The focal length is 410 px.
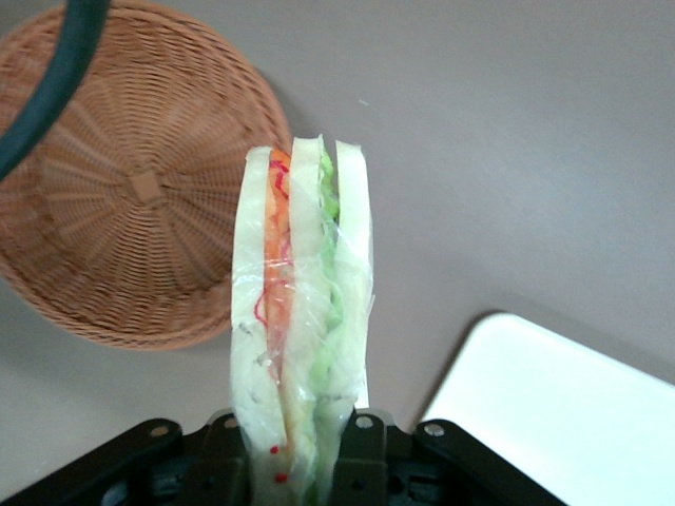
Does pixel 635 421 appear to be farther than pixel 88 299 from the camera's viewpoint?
Yes

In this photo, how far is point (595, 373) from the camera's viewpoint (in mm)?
415

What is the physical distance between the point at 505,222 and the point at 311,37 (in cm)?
24.7

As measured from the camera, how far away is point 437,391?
1.407 ft

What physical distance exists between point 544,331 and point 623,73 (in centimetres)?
24.6

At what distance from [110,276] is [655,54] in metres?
0.54

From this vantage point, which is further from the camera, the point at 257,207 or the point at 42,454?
the point at 42,454

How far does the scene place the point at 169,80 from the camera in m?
0.36

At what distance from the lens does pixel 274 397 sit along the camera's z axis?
10.9cm

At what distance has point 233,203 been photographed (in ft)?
1.25

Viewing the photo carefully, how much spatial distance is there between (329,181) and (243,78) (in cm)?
21.9

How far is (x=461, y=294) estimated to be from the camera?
40.7 centimetres

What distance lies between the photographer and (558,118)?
0.37 m

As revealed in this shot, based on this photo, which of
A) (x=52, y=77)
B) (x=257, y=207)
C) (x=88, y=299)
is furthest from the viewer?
(x=88, y=299)

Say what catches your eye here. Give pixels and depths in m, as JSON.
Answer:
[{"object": "sandwich", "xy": [301, 315], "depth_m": 0.118}, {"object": "basket", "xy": [127, 190], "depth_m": 0.381}]

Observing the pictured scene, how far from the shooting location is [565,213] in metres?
0.39

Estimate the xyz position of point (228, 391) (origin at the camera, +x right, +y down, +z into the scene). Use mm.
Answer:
(-121, 143, 439)

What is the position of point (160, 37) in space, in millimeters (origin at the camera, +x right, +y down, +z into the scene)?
(-145, -179, 328)
